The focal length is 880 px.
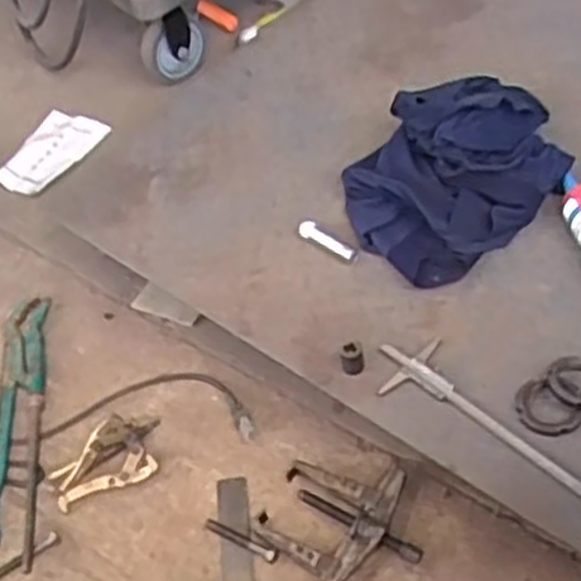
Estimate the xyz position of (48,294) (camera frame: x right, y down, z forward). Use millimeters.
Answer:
(-349, 7, 1274)

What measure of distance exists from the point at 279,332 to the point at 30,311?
408 millimetres

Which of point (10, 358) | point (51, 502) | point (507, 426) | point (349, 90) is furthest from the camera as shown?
point (349, 90)

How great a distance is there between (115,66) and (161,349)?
622 mm

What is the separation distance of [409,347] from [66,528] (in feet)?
1.495

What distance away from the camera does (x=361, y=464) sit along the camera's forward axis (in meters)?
1.030

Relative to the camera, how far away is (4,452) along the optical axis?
1099 mm

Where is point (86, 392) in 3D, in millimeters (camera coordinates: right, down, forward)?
(-270, 135, 1159)

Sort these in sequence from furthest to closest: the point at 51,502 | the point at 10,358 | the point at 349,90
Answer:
the point at 349,90 → the point at 10,358 → the point at 51,502

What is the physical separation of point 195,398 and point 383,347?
10.56 inches

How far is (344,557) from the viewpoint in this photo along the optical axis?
3.063 ft

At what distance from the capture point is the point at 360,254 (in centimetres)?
109.8

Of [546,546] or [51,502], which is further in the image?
[51,502]

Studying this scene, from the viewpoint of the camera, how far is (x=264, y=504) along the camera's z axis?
1.004 metres

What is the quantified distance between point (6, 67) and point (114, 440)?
34.98 inches

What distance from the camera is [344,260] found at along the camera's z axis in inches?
43.20

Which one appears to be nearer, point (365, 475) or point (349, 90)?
point (365, 475)

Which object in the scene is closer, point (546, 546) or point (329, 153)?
point (546, 546)

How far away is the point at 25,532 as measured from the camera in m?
1.019

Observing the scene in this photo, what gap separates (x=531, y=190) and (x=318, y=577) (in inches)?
21.43

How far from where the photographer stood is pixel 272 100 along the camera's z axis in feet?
4.380

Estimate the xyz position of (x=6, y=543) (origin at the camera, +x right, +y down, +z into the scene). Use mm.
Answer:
(-334, 298, 1019)

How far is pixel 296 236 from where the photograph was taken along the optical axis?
1130 millimetres
